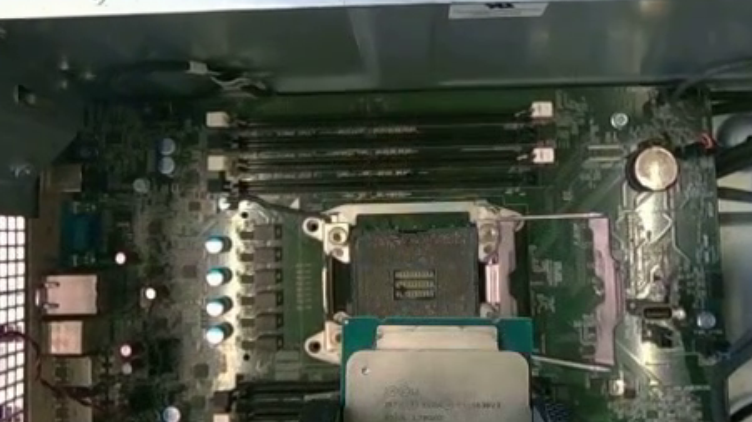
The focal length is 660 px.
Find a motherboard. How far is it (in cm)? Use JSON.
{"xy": [229, 231], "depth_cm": 31.2}
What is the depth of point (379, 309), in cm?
30.5
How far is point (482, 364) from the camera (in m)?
0.153
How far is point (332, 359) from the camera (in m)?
0.306
